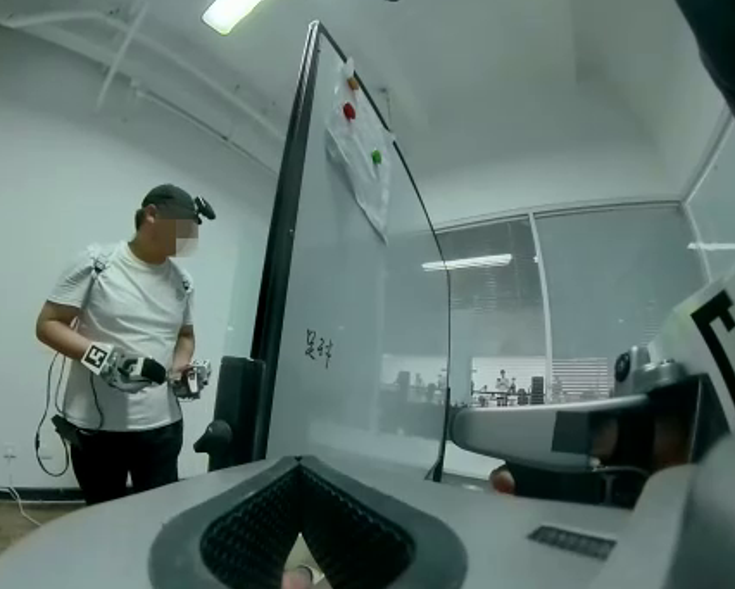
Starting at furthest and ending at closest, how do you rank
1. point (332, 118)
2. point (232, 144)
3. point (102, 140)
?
point (232, 144)
point (102, 140)
point (332, 118)

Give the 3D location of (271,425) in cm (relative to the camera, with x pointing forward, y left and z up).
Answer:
(17.0, 6.9, -9.9)

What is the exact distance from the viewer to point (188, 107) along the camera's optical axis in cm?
185.4

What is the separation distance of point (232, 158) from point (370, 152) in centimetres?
266.8

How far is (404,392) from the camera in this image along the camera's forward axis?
0.522 metres

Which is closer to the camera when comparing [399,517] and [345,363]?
[399,517]

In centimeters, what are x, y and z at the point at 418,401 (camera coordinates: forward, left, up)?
(64.5, -13.9, -26.9)

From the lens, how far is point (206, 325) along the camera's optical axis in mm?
1879

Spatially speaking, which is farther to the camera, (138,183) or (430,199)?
(430,199)

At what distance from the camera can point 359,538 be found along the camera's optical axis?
63 millimetres

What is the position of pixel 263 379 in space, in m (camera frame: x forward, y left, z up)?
(0.159, 0.069, -0.057)

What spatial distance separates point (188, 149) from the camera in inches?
76.09

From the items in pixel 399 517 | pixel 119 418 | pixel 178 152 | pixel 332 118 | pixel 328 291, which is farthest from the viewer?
pixel 178 152

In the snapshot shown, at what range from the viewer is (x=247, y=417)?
0.470 ft

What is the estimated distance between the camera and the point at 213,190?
2.132m

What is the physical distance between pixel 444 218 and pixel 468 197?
28.0 centimetres

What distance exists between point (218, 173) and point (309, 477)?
285.1 cm

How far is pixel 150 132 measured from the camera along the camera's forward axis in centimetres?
159.6

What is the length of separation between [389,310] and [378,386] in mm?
130

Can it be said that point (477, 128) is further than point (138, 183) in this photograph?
Yes

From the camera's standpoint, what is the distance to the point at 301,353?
214 mm

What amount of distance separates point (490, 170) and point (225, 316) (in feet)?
8.790

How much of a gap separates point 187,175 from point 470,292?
258.8 cm
